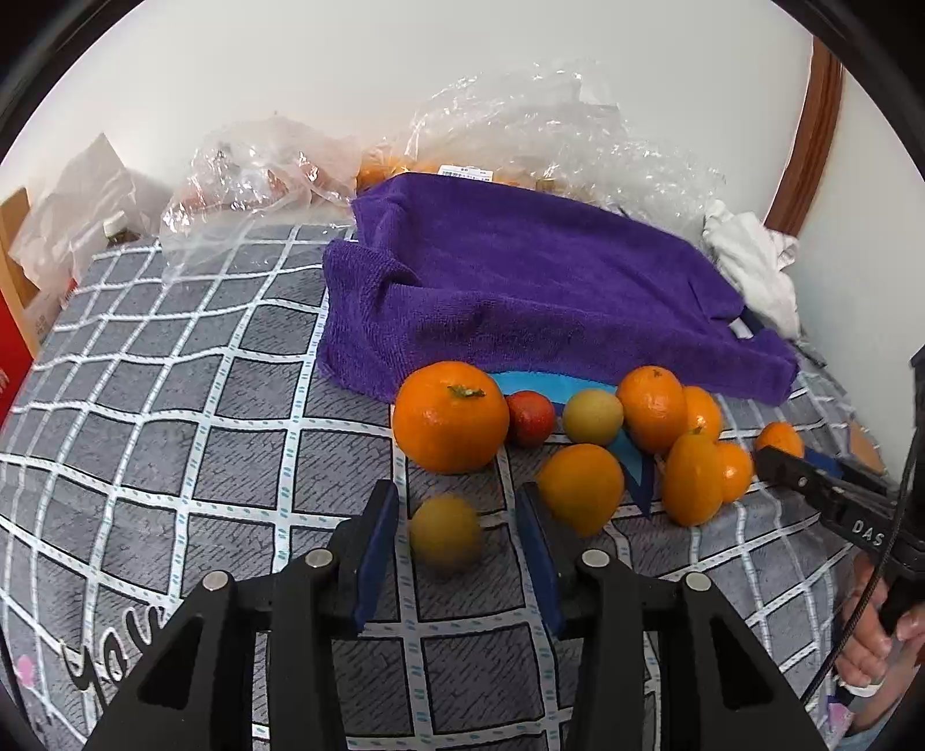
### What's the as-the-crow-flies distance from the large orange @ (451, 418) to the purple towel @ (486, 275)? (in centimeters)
Roughly 14.2 cm in a straight line.

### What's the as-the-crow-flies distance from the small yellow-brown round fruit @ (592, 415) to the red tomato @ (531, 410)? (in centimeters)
Roughly 2.9 cm in a straight line.

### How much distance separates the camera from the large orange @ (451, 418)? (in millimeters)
Approximately 114 mm.

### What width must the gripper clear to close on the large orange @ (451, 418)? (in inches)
Close to 1.6 in.

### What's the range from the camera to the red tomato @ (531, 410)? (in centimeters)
Approximately 13.8 cm.

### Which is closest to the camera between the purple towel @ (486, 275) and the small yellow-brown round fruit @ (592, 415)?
Pretty sure it's the small yellow-brown round fruit.

